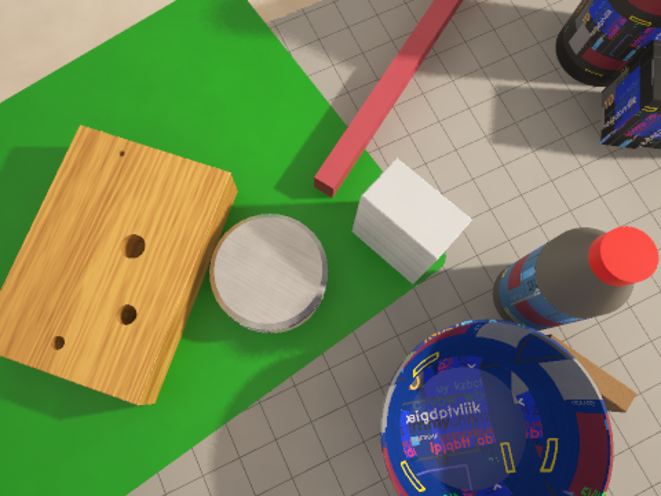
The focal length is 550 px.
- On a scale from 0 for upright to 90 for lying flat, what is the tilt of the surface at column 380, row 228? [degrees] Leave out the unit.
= 0
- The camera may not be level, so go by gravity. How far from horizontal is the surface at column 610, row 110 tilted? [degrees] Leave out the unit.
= 90
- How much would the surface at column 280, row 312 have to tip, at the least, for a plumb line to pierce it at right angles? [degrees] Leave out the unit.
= 0
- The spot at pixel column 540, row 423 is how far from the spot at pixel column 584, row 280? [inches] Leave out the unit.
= 5
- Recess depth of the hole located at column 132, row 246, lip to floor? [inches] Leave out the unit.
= 1
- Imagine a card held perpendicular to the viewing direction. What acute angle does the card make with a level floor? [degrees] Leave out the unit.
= 14
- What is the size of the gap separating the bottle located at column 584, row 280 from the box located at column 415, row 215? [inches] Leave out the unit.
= 2
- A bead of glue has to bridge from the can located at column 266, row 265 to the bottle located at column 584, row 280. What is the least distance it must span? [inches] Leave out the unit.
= 5
